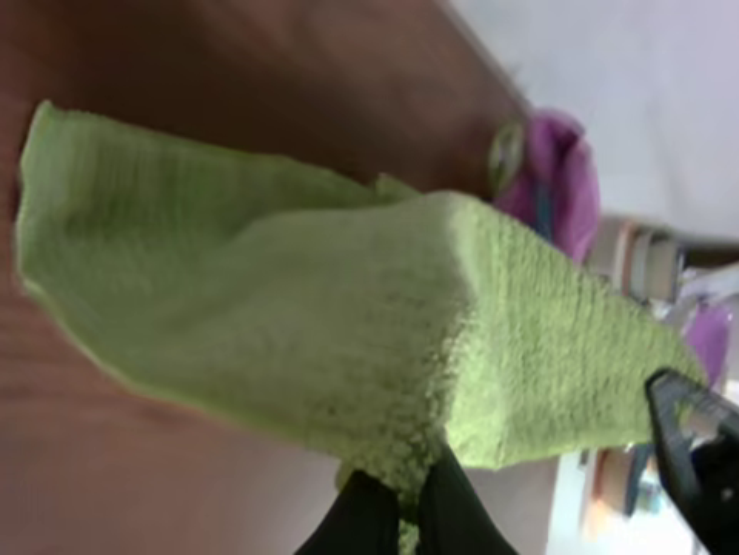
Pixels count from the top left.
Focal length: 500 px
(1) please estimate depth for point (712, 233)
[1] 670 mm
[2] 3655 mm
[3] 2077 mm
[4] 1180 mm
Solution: [4] 1180 mm
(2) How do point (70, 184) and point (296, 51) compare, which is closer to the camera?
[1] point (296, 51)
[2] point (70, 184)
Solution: [2] point (70, 184)
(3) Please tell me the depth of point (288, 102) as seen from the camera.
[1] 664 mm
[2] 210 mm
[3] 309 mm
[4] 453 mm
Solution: [3] 309 mm
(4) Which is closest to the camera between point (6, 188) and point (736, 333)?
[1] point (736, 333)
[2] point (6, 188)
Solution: [2] point (6, 188)
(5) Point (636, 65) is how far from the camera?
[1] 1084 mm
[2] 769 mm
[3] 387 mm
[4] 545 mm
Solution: [4] 545 mm
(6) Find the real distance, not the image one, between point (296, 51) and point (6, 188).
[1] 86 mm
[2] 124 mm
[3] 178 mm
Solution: [3] 178 mm
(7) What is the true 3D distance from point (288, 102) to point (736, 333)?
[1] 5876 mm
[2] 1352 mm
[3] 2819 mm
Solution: [3] 2819 mm
